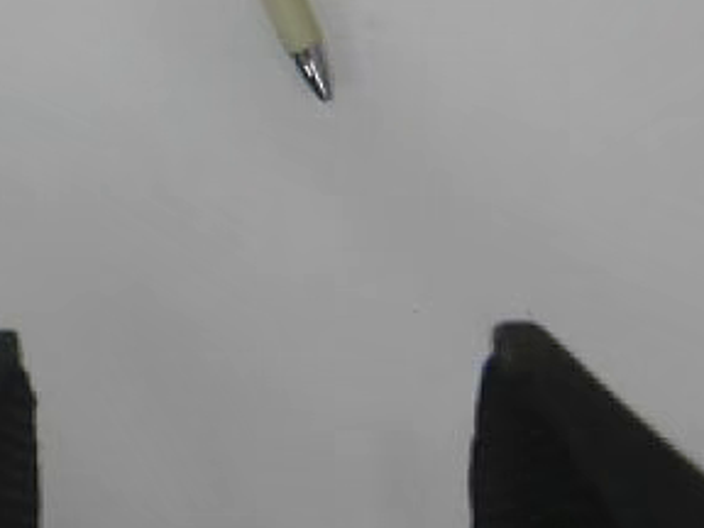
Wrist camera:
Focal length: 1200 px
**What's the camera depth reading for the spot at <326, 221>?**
344 mm

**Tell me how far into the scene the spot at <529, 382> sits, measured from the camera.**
106 mm

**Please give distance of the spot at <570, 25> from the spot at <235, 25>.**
95 mm

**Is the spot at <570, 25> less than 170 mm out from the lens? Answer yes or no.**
no

